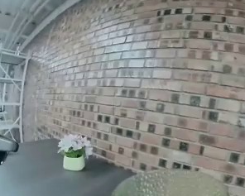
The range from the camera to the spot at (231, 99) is 43.4 centimeters.
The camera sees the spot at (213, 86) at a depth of 49.7 centimeters.
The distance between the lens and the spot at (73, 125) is 111.8 centimeters.
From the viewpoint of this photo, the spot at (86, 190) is 49.6 centimeters away.
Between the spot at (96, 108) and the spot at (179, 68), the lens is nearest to the spot at (179, 68).
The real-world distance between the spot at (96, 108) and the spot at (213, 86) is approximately 77.3 centimeters.
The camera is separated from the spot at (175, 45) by 65.8 centimeters.
